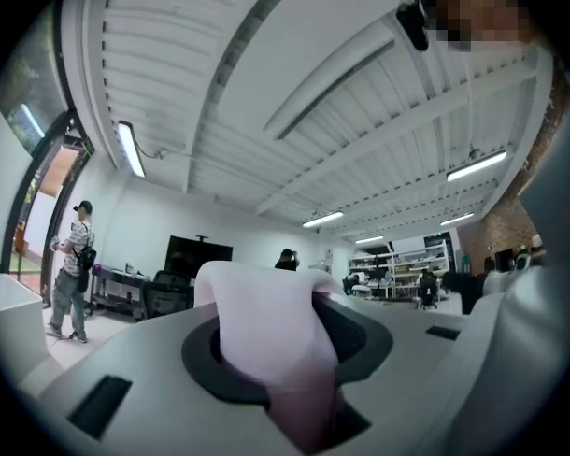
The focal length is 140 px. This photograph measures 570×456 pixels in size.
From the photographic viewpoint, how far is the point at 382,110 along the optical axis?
111.2cm

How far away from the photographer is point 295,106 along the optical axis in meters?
0.999

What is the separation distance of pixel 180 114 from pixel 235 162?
1.100 meters

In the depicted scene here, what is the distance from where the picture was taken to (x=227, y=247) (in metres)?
2.853

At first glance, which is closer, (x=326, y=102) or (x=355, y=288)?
(x=326, y=102)

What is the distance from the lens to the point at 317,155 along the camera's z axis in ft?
6.457

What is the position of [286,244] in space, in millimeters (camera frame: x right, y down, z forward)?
(42, 510, 4360)

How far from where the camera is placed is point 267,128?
49.45 inches

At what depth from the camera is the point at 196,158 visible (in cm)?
192.2

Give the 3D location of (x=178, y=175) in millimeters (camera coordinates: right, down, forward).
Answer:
(-2121, -1032, 2330)

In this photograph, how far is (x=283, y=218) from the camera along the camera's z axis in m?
4.482

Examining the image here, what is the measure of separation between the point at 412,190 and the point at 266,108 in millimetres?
3070

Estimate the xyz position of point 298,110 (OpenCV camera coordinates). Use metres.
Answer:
(0.118, -1.052, 1.033)

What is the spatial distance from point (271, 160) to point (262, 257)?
8.433ft

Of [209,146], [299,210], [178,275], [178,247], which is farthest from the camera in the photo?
[299,210]

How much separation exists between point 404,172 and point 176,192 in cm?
473.7

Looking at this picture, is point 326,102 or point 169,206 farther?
point 169,206

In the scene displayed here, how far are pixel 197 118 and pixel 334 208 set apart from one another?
139.29 inches

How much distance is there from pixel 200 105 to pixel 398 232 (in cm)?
637.4

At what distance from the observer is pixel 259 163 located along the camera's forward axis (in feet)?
7.178

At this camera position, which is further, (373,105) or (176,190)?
(176,190)

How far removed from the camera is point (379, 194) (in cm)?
282.7

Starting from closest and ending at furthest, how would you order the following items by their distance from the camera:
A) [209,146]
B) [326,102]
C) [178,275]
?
[178,275] → [326,102] → [209,146]
